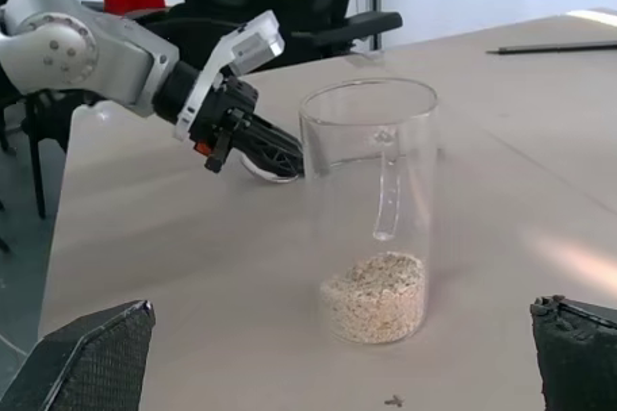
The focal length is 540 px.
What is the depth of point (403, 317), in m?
0.283
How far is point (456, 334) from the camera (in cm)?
28.5
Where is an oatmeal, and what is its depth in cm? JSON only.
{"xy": [374, 292], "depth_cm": 27.6}
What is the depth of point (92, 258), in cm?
39.0
